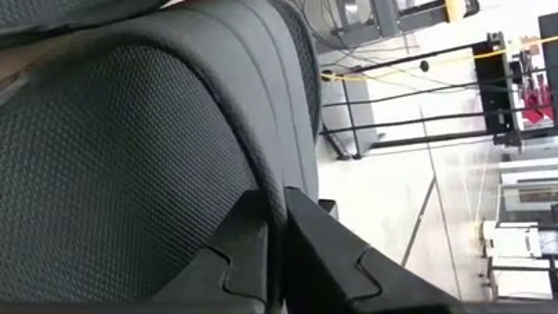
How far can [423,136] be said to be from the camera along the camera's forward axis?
2.897 meters

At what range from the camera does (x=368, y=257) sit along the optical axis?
0.236ft

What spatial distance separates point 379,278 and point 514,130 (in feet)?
8.375

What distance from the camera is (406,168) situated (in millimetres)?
3766

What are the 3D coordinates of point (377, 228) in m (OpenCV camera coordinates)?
(0.649, 0.477, 3.117)

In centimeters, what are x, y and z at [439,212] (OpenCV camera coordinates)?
(150.4, 51.5, 445.7)

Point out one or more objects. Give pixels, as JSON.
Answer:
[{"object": "black slide", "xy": [60, 172]}]

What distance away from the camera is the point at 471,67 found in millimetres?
2453

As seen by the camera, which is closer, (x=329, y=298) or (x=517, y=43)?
(x=329, y=298)

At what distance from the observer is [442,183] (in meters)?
4.496

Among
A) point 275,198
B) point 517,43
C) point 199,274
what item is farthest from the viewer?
point 517,43

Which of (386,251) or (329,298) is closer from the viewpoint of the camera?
(329,298)

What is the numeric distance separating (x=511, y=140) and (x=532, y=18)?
61.8 centimetres

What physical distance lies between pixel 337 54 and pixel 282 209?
2.695m

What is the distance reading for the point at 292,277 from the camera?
8.8cm

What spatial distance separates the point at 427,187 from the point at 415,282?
434.1cm

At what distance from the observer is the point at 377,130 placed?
9.766 feet

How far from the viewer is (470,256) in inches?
201.74
